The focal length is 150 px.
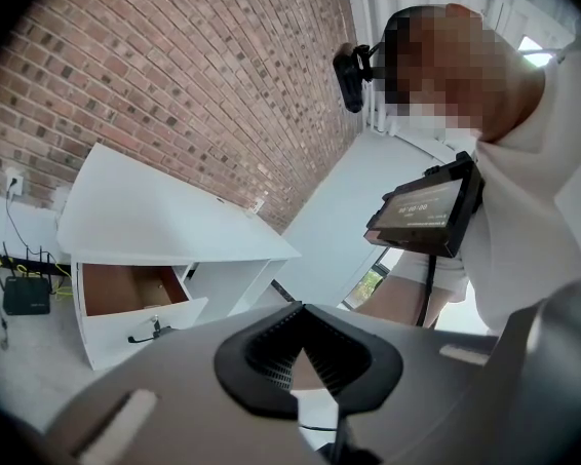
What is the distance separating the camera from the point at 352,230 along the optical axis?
184.6cm

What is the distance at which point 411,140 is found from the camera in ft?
5.213

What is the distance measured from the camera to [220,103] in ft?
1.966

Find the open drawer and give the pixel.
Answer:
(127,295)

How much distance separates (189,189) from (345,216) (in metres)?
1.728

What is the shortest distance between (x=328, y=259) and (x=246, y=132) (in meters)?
1.633

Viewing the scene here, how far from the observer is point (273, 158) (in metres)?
1.109

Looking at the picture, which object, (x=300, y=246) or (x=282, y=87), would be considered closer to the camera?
(x=282, y=87)

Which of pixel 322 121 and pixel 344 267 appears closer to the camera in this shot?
pixel 322 121

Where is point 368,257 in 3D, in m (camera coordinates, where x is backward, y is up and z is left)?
(-1.738, -0.304, -0.936)

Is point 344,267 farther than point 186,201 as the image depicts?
Yes

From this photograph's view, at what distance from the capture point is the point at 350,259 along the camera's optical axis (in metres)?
1.819

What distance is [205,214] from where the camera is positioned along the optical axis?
0.519 m

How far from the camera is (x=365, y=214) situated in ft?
5.897

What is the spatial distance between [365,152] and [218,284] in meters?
2.314

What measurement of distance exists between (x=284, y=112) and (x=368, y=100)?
3.781 ft

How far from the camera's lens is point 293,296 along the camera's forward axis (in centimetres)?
205.5

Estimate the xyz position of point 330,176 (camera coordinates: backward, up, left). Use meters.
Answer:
(-1.891, 0.733, -0.505)
